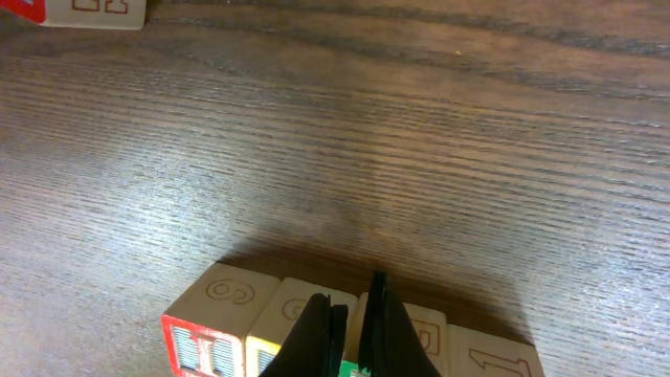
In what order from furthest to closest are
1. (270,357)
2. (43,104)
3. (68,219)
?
(68,219) → (43,104) → (270,357)

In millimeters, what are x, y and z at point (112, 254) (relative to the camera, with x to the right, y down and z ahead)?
(-100, 31, 154)

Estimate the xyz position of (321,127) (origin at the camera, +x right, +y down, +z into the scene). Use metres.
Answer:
(-0.003, -0.018, 0.102)

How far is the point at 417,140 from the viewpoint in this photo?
9.6cm

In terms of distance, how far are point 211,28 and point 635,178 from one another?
0.399 feet

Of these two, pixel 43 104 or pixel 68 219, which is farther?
pixel 68 219

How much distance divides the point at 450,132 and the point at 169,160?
3.81 inches

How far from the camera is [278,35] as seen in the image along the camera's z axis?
3.75 inches

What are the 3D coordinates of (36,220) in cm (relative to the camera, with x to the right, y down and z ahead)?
(-14.0, 1.6, 15.9)

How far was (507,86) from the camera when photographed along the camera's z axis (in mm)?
85

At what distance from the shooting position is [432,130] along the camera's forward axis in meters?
0.094

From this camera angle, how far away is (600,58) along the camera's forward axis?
0.254 feet

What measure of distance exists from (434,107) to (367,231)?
0.045 meters

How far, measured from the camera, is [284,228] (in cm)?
12.1

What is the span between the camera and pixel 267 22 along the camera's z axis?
0.095m

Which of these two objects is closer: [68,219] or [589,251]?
[589,251]

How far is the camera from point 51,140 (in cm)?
13.6

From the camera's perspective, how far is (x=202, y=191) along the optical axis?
124 millimetres

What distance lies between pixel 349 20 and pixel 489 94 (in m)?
0.041

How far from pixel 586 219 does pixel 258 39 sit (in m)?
0.104

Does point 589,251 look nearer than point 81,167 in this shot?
Yes

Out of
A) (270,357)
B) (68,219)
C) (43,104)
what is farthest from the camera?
(68,219)

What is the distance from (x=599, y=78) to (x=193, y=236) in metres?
0.138
